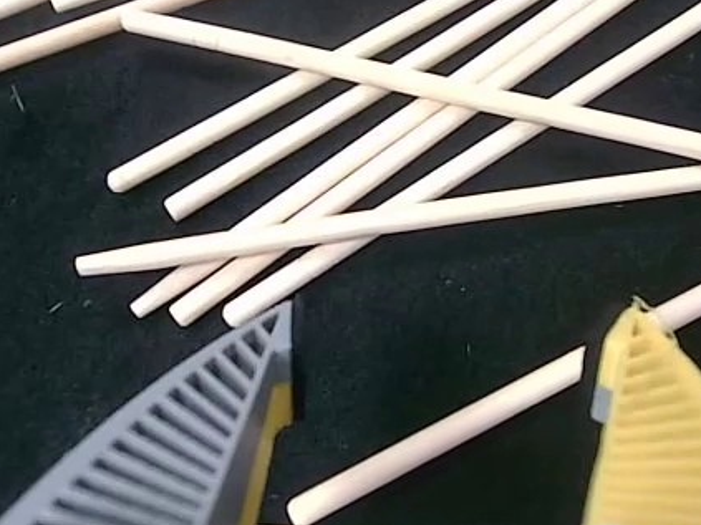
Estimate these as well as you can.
- Depth reading at the spot at (305,444)?
1. 0.03 meters
2. 0.10 meters
3. 0.06 meters
4. 0.16 meters
- 4.
- Depth estimate for the spot at (156,81), please.
1. 0.09 meters
2. 0.37 meters
3. 0.18 meters
- 3.
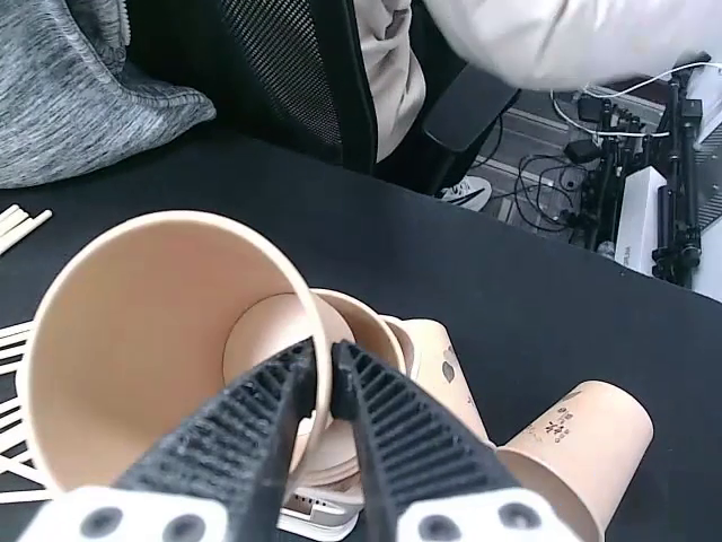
- Depth reading at the spot at (667,463)?
1. 0.35 meters
2. 0.11 meters
3. 0.07 meters
4. 0.20 meters
- 1.
- Depth estimate for the spot at (230,169), please.
1. 0.86 meters
2. 0.44 meters
- 2.
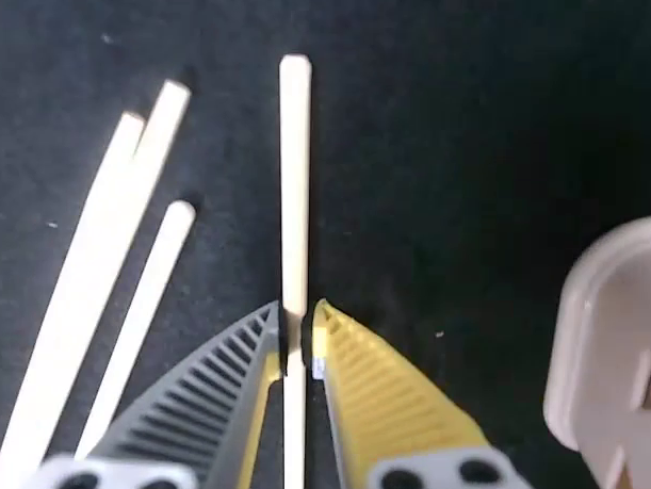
- Depth reading at the spot at (358,182)?
1. 0.13 meters
2. 0.07 meters
- 1.
- Depth estimate for the spot at (477,190), please.
1. 0.13 meters
2. 0.07 meters
- 1.
